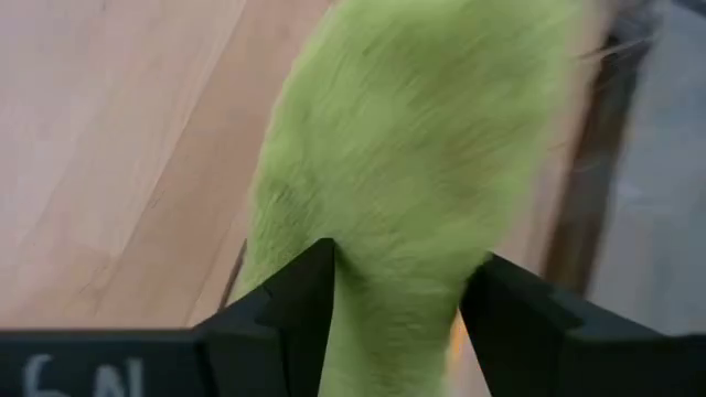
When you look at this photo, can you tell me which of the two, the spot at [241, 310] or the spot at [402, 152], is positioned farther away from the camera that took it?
The spot at [402, 152], it's more distant.
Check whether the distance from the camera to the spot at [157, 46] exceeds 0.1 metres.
Yes
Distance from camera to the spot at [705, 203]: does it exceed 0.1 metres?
Yes
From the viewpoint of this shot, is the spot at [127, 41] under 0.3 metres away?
Yes
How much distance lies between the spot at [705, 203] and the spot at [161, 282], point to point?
Somewhere around 0.374 metres.
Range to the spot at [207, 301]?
Approximately 0.201 metres.
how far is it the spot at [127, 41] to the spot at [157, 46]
Straight line: 0.017 metres.
